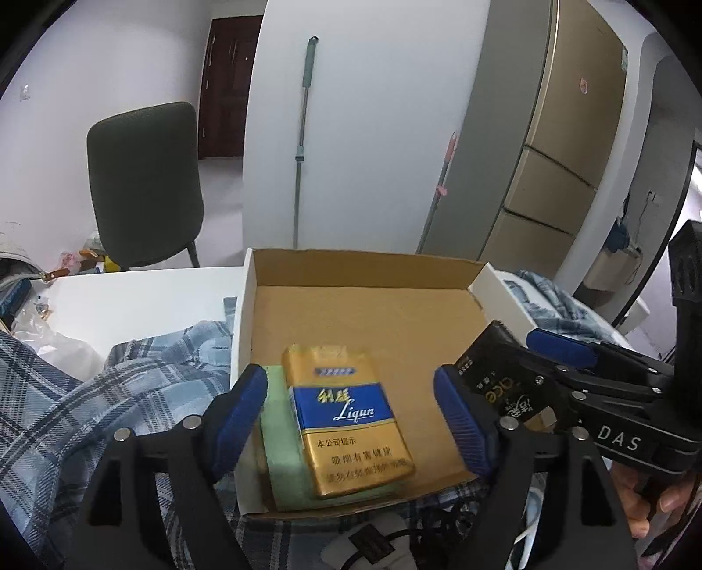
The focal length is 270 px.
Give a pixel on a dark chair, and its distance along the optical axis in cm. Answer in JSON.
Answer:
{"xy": [145, 184], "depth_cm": 56.6}

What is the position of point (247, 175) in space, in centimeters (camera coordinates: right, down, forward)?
(-45.6, -52.9, 104.3)

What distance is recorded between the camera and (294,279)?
0.744ft

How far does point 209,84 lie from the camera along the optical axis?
2334mm

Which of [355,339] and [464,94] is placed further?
[464,94]

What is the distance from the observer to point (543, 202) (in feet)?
2.508

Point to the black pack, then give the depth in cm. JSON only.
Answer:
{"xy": [496, 377], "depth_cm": 14.4}

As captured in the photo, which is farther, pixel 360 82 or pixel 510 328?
pixel 360 82

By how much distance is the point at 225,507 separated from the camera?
0.099 meters

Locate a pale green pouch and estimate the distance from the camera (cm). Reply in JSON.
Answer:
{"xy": [281, 439], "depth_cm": 13.2}

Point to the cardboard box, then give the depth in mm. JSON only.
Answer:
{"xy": [364, 272], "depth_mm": 239}

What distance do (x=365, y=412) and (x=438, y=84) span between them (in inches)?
50.44

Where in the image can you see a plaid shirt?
(88, 395)

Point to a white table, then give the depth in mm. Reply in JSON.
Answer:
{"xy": [145, 294], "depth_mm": 207}

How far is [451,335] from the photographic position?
0.757 ft

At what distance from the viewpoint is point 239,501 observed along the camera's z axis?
7.9 centimetres

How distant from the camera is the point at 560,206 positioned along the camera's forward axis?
777 millimetres

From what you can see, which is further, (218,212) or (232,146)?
(232,146)

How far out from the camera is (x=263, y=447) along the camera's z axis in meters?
0.126

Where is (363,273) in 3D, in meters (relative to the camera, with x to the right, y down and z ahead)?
(0.012, -0.019, 0.240)

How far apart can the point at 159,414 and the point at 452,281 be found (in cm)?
27.7

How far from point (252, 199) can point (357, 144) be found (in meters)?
0.530

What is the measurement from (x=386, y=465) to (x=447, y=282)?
20.4 cm
